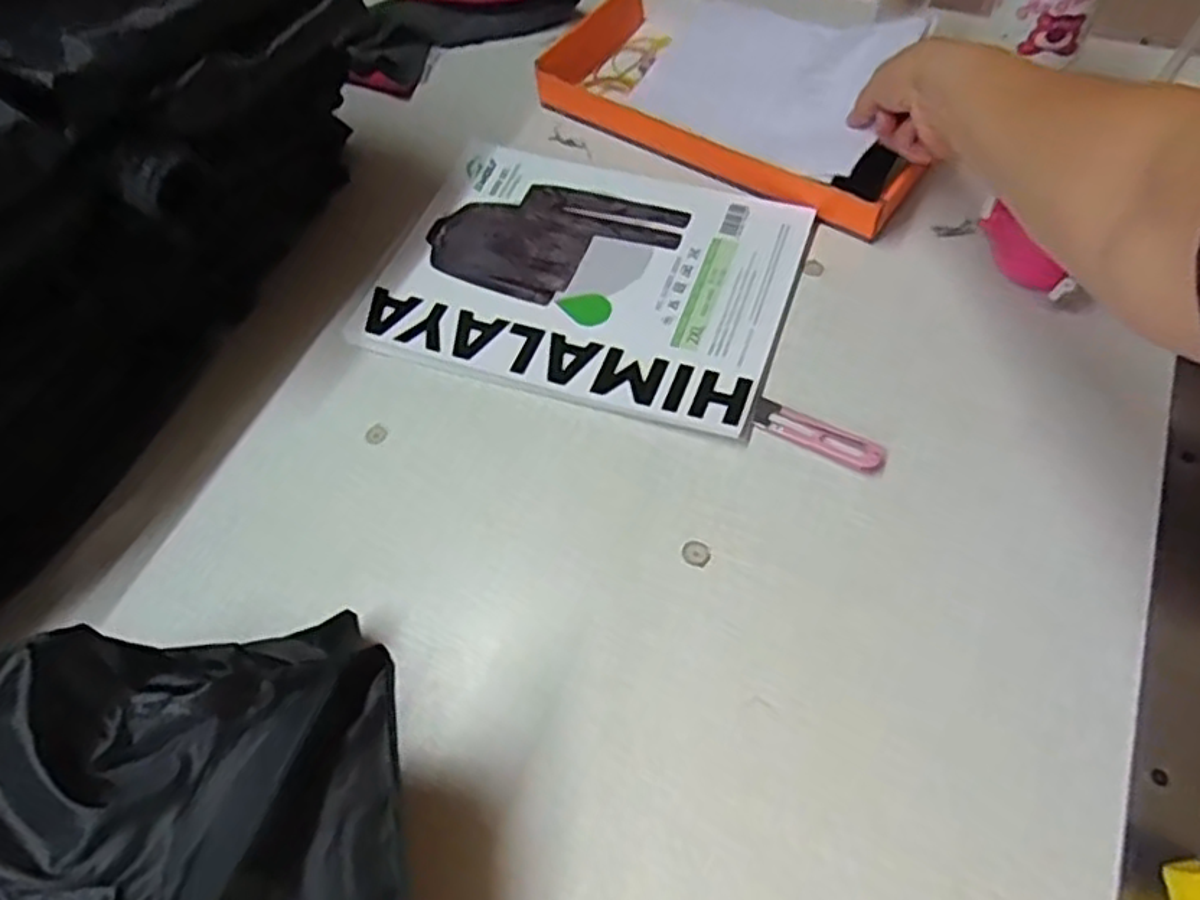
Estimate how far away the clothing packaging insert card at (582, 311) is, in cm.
60.3
